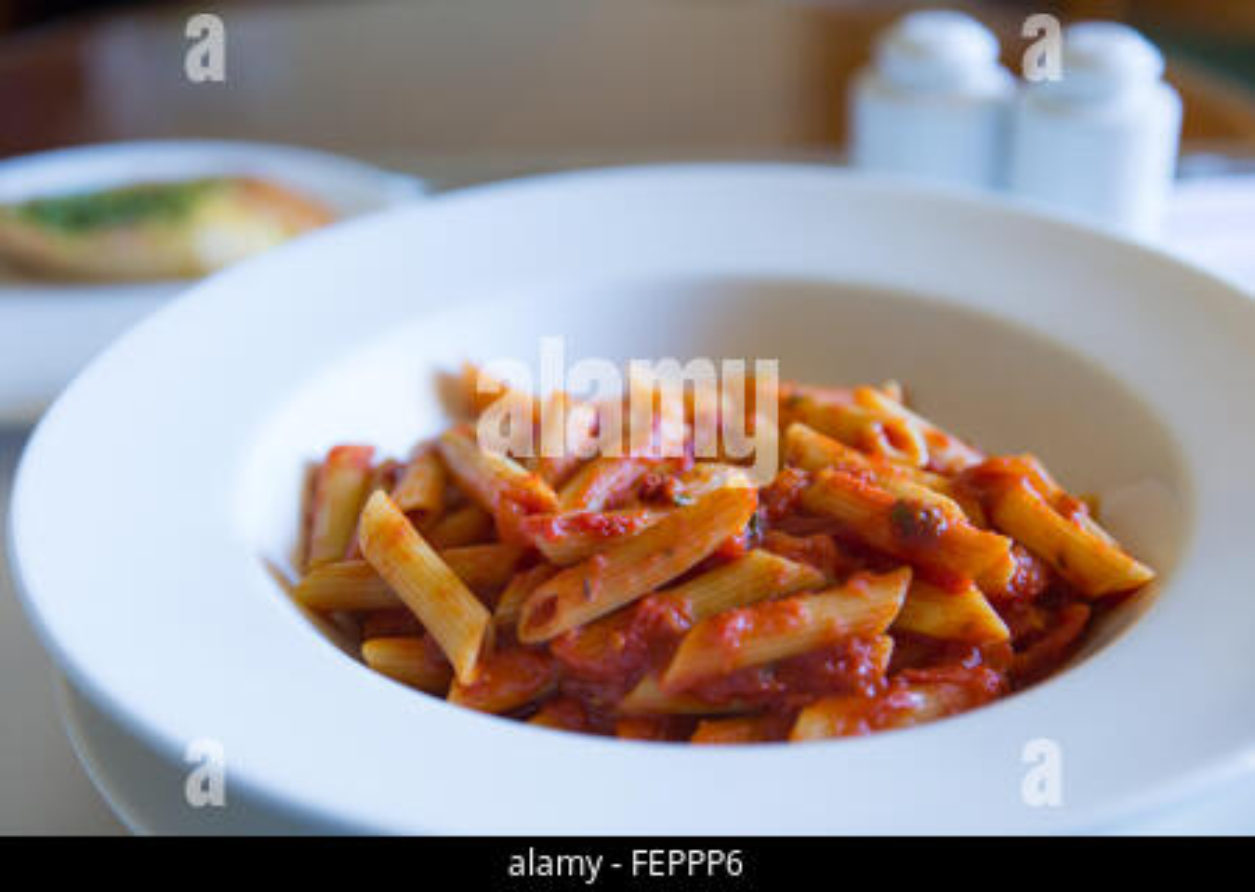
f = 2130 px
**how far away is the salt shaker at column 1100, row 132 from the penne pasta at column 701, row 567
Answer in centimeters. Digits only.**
21.9

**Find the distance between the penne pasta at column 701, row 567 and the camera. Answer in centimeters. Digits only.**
47.4

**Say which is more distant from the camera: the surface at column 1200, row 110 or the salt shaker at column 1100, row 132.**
surface at column 1200, row 110

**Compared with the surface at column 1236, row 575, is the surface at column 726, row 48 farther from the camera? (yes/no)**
Yes

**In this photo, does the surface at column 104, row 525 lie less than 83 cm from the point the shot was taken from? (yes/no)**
Yes

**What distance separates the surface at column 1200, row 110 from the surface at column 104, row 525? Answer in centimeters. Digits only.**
45.5

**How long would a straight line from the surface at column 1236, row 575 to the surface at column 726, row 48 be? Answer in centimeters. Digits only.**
51.2

